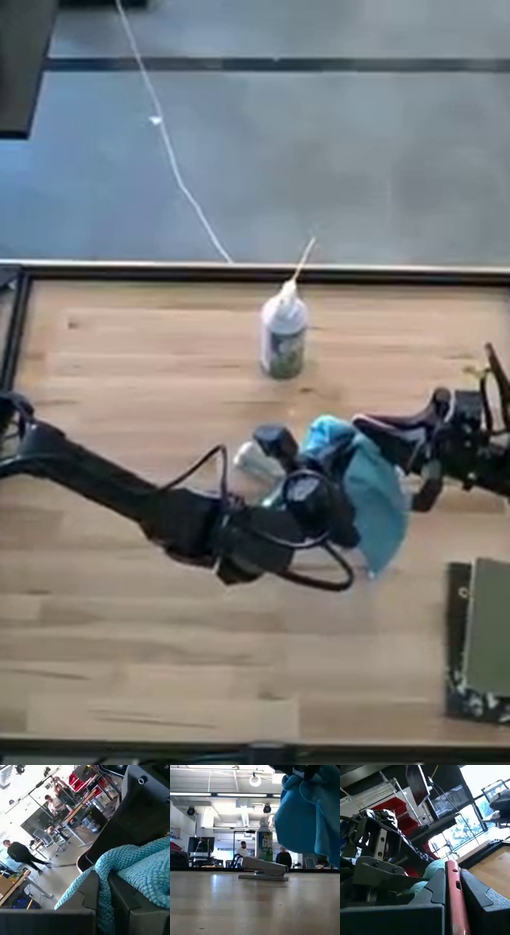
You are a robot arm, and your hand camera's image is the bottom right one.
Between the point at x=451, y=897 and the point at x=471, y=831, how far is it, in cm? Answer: 391.4
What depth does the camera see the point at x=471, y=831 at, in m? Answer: 3.775
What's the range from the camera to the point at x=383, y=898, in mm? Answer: 147
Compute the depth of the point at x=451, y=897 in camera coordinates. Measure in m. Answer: 0.075
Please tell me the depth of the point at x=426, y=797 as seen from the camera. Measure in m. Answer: 1.094
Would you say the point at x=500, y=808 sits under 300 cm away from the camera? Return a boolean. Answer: true
